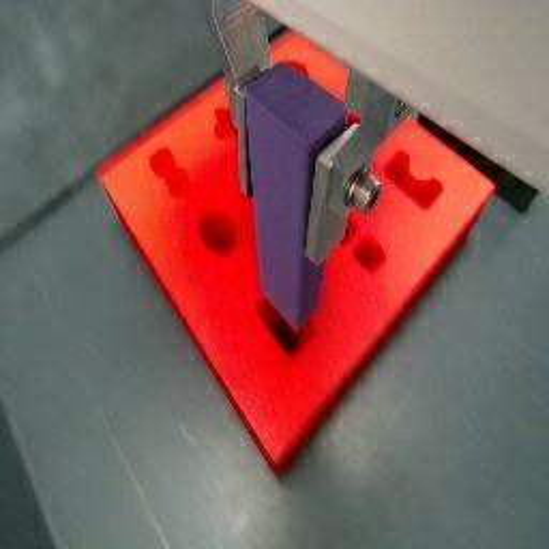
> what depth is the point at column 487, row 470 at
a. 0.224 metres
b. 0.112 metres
a
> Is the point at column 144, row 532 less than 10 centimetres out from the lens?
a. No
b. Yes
a
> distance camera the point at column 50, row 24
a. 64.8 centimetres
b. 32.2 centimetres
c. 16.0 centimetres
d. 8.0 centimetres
b
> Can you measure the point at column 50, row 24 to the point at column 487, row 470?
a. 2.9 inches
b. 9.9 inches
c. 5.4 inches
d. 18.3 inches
d
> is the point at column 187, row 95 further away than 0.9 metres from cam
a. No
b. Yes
a
